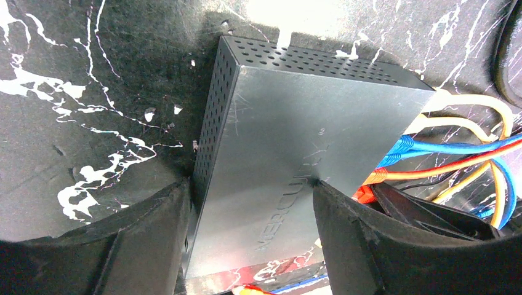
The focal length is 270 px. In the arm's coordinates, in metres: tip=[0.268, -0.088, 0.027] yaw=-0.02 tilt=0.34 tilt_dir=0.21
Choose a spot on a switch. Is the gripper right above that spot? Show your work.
Switch: at (295, 122)
Where the gripper would land: (251, 181)
Gap right in the image ≈ 0.014 m
Gap up in the image ≈ 0.049 m
Image right, in the arm's axes = (cos(yaw), sin(yaw)) = (cos(-0.02), sin(-0.02)) = (1.000, -0.020)
Image up, in the arm's axes = (-sin(yaw), cos(yaw)) = (0.020, 1.000)
Move = gap right × image right + gap up × image up = 0.014 × (1.000, -0.020) + 0.049 × (0.020, 1.000) = (0.015, 0.049) m
Target = tip + move = (0.268, -0.088) + (0.015, 0.049) = (0.283, -0.039) m
Length of the move = √(0.015² + 0.049²) = 0.051 m
Lined up (within 0.02 m)? 0.051 ≥ 0.02, so no
